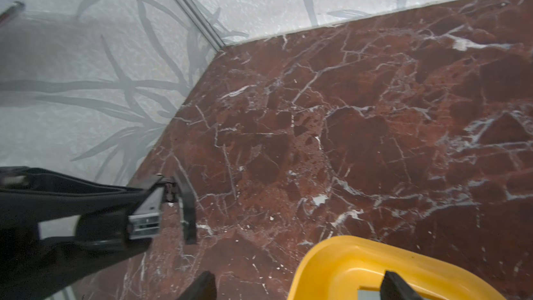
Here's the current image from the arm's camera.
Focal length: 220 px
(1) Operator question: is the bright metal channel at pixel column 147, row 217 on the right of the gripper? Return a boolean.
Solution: false
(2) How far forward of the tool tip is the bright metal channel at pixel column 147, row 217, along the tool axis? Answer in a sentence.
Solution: Counting only the direction the gripper points, the bright metal channel at pixel column 147, row 217 is ahead of the jaw tips by 4.8 centimetres.
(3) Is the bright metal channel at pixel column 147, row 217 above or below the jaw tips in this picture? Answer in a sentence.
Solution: In the picture, the bright metal channel at pixel column 147, row 217 is above the jaw tips.
